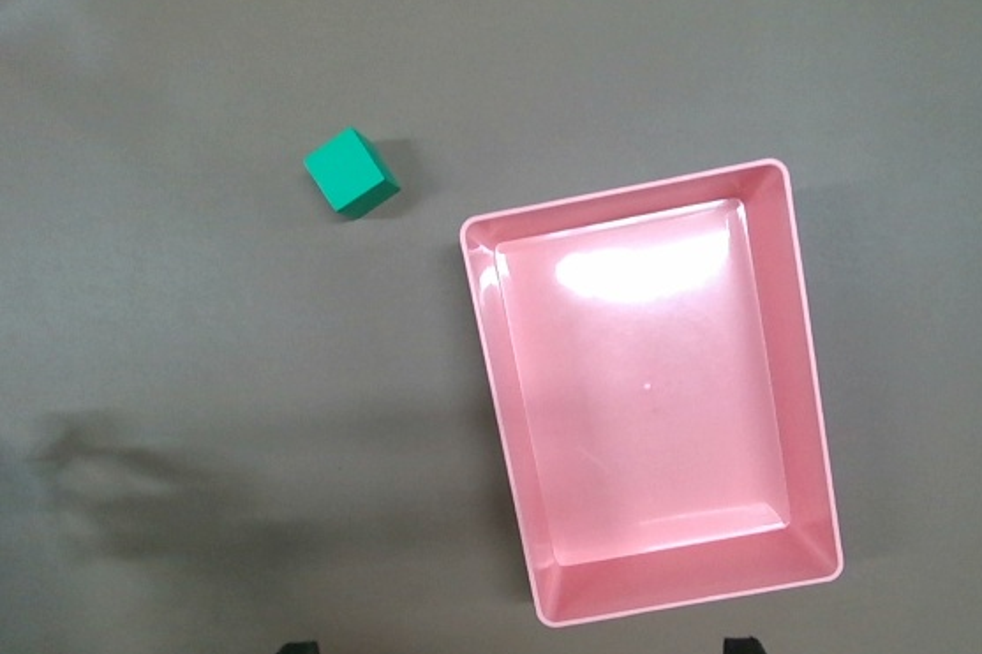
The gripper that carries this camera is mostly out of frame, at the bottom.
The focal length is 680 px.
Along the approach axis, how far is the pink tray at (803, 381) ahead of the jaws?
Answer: roughly 37.1 cm
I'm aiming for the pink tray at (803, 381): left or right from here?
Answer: right
